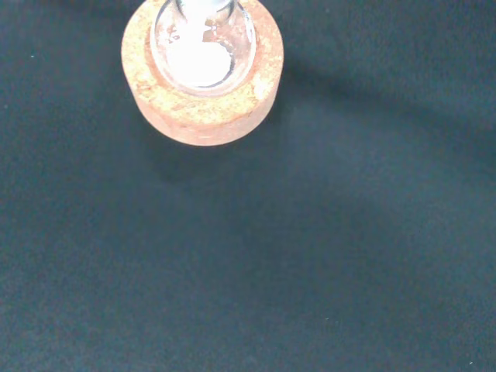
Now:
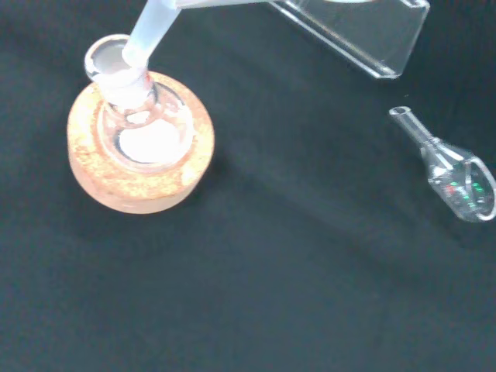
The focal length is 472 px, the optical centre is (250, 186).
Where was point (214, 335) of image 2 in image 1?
[328, 258]
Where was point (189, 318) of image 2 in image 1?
[297, 244]
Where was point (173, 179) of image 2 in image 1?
[246, 95]
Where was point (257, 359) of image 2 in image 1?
[382, 275]
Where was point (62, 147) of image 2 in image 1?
[126, 91]
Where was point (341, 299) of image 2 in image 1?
[470, 195]
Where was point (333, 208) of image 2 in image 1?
[442, 93]
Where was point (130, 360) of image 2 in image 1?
[244, 296]
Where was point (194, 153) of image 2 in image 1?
[262, 61]
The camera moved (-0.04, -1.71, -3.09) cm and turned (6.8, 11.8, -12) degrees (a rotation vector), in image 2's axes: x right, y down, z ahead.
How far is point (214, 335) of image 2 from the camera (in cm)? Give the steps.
In image 1: (328, 258)
Lens distortion: small
Corrected for the turn = (328, 258) rotated by (-6.8, -11.8, 12) degrees = (209, 320)
Shift in y = 320 - 335 = -15 px
Pixels from centre = 320 - 186 = 134 px
Depth = (focal length * move down - pixels from centre * move ahead) / shift = (472 * (-1.71) - 134 * (-3.09)) / (-15) = (-807.12 - (-414.06)) / (-15) = -393.06 / (-15) = 26.2 cm
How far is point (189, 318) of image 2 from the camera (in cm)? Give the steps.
In image 1: (297, 244)
Lens distortion: small
Corrected for the turn = (297, 244) rotated by (-6.8, -11.8, 12) degrees = (181, 301)
Shift in y = 301 - 318 = -17 px
Pixels from centre = 301 - 186 = 115 px
Depth = (focal length * move down - pixels from centre * move ahead) / shift = (472 * (-1.71) - 115 * (-3.09)) / (-17) = (-807.12 - (-355.35)) / (-17) = -451.77 / (-17) = 26.6 cm
